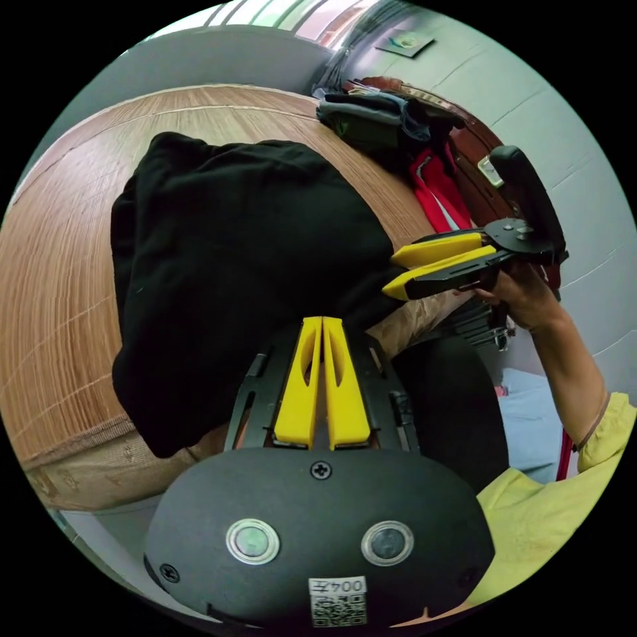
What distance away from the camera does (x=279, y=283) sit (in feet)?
0.533

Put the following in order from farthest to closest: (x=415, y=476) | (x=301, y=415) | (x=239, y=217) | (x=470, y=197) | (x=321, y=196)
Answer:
1. (x=470, y=197)
2. (x=321, y=196)
3. (x=239, y=217)
4. (x=301, y=415)
5. (x=415, y=476)

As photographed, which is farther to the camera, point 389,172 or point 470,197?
point 470,197

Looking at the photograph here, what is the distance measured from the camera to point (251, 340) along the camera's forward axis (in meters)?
0.147

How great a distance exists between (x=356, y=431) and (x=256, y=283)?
136 mm

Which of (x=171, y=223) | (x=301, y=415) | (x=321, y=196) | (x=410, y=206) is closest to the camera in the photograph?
(x=301, y=415)

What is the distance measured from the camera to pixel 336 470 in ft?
0.149

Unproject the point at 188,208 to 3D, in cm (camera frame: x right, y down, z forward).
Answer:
(-12.7, -11.1, 13.2)

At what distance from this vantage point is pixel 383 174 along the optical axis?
53.2 cm

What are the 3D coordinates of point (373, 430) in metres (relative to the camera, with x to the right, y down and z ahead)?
(0.020, 0.040, 0.064)

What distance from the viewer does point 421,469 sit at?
0.044 m

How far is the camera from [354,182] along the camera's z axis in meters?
0.391

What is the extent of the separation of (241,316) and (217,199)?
12.9 cm

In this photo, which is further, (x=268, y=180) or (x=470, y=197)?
(x=470, y=197)

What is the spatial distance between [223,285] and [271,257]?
0.050 metres

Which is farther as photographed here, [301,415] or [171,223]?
[171,223]

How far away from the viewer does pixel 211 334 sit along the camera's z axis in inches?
5.13

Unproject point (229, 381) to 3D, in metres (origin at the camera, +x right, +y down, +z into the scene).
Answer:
(-0.075, 0.046, 0.139)

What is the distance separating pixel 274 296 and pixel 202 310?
61 mm

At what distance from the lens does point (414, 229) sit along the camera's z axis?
1.480 feet

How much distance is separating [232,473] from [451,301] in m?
0.555

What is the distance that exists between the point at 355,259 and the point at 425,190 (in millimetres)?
728

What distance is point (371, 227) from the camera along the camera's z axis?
223 millimetres
